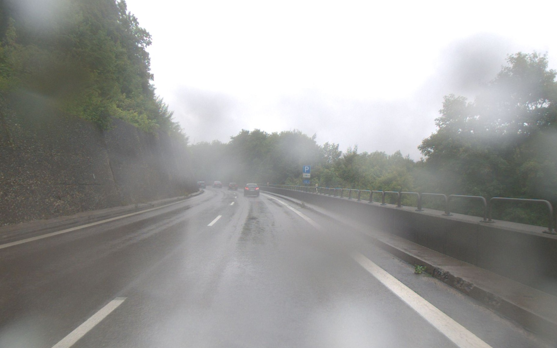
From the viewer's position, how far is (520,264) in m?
7.40

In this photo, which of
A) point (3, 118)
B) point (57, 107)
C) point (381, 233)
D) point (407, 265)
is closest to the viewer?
point (407, 265)

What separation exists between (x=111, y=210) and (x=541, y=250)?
69.5 ft

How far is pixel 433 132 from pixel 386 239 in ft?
80.8

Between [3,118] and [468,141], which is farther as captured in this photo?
[468,141]

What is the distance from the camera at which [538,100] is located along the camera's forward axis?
31526 millimetres

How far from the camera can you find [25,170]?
679 inches

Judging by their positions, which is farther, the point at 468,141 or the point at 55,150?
the point at 468,141

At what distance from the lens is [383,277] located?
8670 millimetres

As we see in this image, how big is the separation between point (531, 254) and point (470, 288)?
930mm

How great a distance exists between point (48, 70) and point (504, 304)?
3152cm

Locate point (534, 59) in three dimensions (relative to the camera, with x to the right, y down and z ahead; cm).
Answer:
(1534, -654, 3151)

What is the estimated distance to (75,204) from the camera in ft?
69.3

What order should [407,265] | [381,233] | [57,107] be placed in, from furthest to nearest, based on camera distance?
[57,107] > [381,233] > [407,265]

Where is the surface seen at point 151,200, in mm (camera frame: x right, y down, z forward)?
(-8655, 1750, 36051)

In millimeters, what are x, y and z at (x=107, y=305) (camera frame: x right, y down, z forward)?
(-2145, 1572, 6599)

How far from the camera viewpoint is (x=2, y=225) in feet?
48.7

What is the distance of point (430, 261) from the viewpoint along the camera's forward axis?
30.6 feet

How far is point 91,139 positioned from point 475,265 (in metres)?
21.3

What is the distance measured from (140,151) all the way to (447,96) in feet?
68.9

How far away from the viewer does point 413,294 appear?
288 inches

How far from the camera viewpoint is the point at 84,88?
32.9 m

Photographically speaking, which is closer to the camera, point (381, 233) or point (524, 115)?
point (381, 233)
